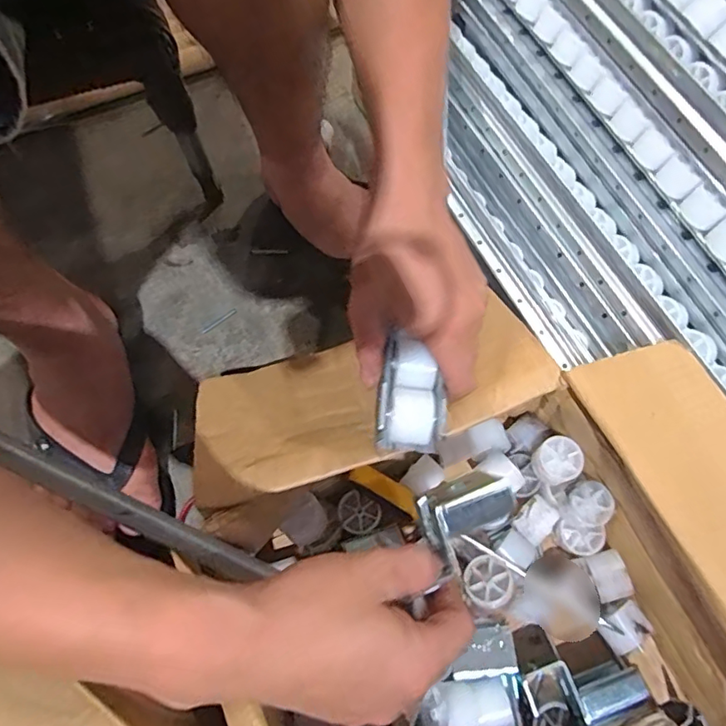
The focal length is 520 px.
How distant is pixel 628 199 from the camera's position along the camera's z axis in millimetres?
455

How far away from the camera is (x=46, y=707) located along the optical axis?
28.8 centimetres

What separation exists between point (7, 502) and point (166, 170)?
488 mm

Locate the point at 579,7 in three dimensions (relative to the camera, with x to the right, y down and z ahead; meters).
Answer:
(0.209, -0.344, 0.480)

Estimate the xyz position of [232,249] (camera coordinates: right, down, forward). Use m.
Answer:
(-0.136, -0.120, 0.563)

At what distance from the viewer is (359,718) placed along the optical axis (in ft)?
0.798

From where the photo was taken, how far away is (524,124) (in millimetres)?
531

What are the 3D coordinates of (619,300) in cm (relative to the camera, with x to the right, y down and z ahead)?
(22.8, -5.6, 44.6)

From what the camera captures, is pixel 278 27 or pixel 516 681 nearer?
pixel 278 27

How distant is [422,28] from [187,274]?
34.6 cm

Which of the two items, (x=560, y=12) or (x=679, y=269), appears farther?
(x=560, y=12)

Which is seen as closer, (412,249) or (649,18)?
(412,249)

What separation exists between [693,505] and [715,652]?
0.111 meters

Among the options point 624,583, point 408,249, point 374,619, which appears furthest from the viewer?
point 624,583

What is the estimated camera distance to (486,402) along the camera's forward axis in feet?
1.195

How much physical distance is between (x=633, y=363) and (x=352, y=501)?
0.244 metres

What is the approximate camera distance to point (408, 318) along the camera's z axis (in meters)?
0.310

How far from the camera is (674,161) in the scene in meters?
0.427

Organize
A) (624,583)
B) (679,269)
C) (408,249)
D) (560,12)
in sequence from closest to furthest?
1. (408,249)
2. (624,583)
3. (679,269)
4. (560,12)

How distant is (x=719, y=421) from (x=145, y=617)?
379 millimetres

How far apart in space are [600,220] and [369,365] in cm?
28.6

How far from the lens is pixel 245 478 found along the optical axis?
0.357 meters

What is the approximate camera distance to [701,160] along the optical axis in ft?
1.340
